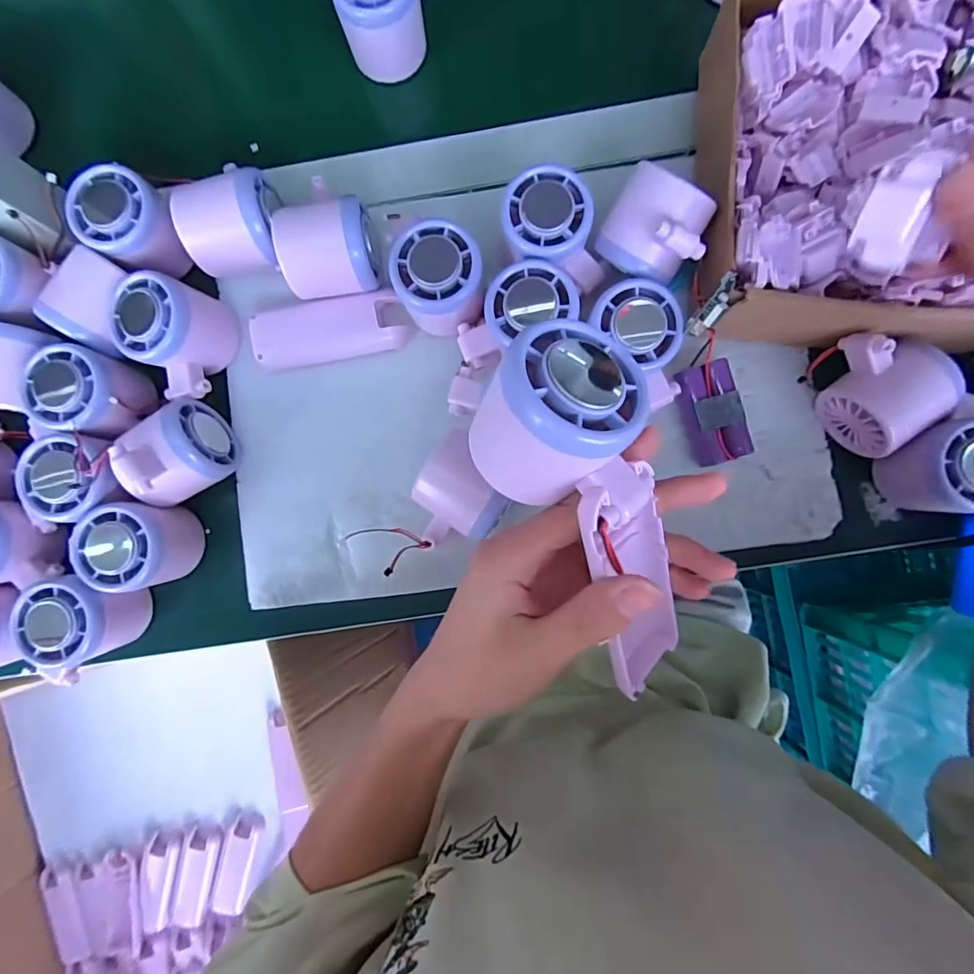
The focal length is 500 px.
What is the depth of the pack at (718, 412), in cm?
33.4
